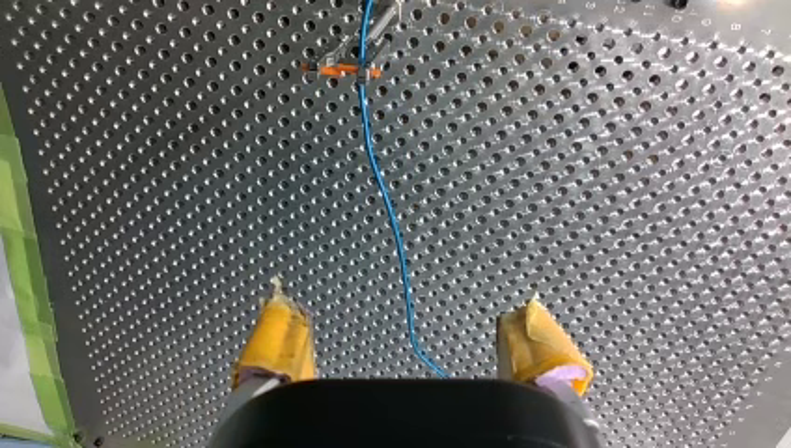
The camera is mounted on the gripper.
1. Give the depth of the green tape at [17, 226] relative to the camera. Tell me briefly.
22.6 inches from the camera.
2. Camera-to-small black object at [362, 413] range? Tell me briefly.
Maybe 3.1 inches.
